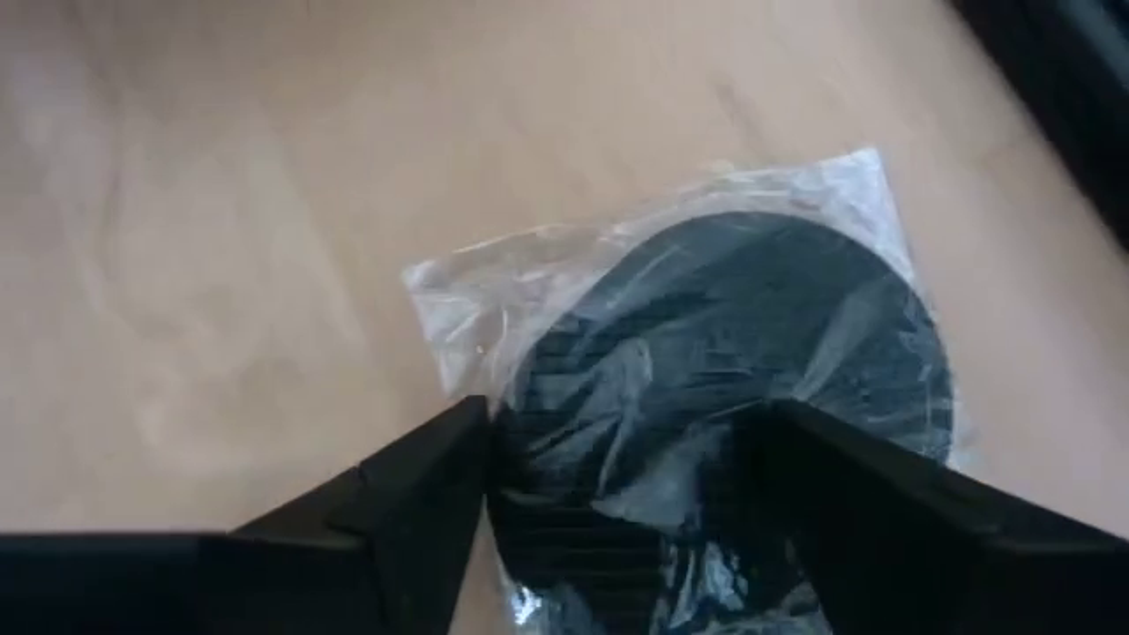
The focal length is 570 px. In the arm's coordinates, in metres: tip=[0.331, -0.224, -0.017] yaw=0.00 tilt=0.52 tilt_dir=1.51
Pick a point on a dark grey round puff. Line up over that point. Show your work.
Dark grey round puff: at (750, 311)
Spot straight below the gripper: (623, 416)
Error right in the image ≈ 0.020 m
Error up in the image ≈ 0.017 m
Image right, in the arm's axes = (cos(yaw), sin(yaw)) = (cos(0.00), sin(0.00)) = (1.000, 0.000)
Image up, in the arm's axes = (-sin(yaw), cos(yaw)) = (0.000, 1.000)
Move = error right * image right + error up * image up = 0.020 * (1.000, 0.000) + 0.017 * (0.000, 1.000) = (0.020, 0.017) m
New position = tip + move = (0.331, -0.224) + (0.020, 0.017) = (0.351, -0.207) m
Distance to move = sqrt(0.020^2 + 0.017^2) = 0.026 m
Already lined up (within 0.02 m)? 0.026 >= 0.02, so no
